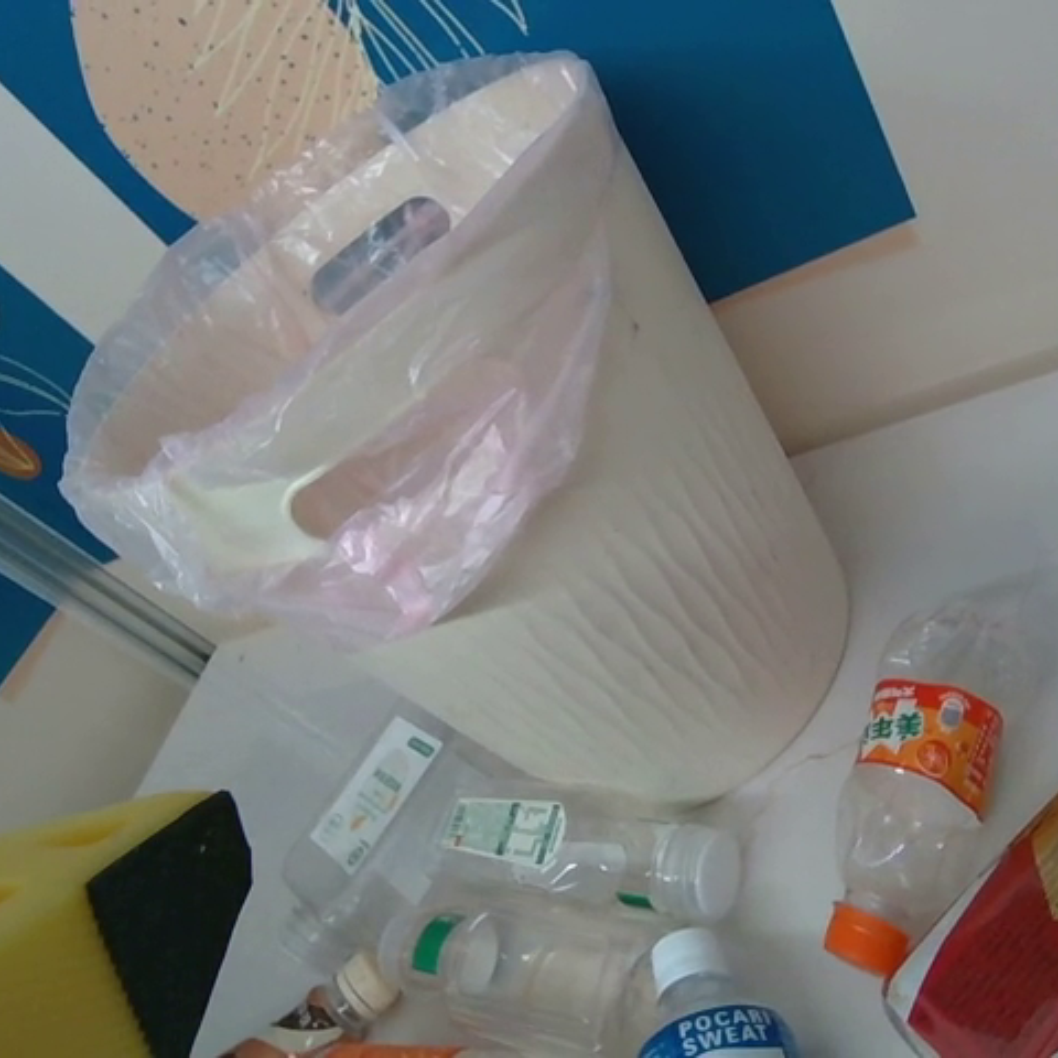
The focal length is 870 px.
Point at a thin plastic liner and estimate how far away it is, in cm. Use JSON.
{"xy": [329, 408], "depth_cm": 24.1}
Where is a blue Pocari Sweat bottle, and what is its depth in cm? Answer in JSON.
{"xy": [706, 1015], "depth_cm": 31.8}
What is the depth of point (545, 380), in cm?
27.3
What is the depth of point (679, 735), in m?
0.385
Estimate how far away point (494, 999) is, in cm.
39.2
